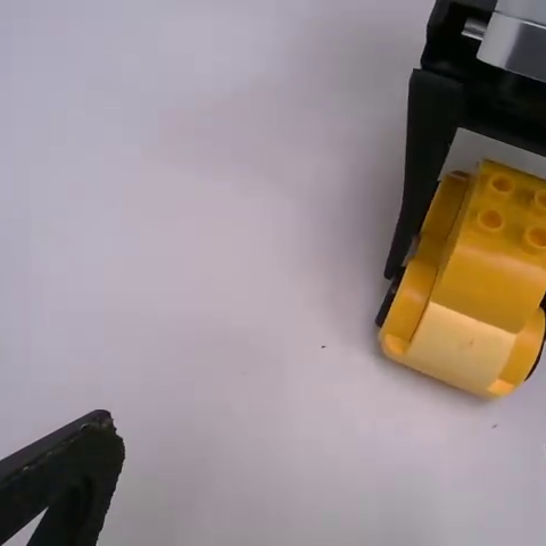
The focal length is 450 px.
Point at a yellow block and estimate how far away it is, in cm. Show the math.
Pixel: (464, 323)
Opposite edges: (444, 380), (526, 174)
Size in pixels = √((526 − 444)² + (380 − 174)²) = 222 px
Real size ≈ 8.1 cm
Depth = focal length × real size / size in pixels = 450 × 8.1 / 222 = 16.4 cm
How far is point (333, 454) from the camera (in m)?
0.169
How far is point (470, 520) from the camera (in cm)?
16.2
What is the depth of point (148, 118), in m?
0.235
